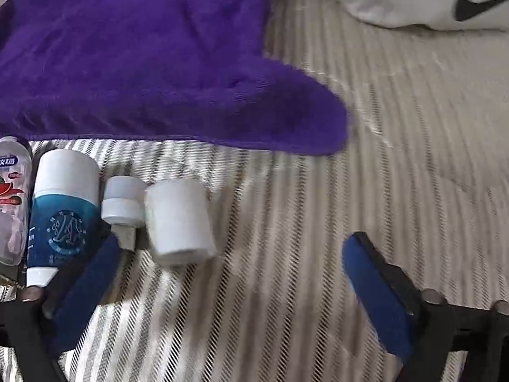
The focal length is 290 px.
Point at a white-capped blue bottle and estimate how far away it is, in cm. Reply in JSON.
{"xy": [65, 186], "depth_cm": 12.1}
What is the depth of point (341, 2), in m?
0.219
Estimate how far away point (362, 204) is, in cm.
13.7
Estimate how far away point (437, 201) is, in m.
0.131
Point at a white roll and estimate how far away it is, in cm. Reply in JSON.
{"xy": [179, 229], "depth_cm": 11.3}
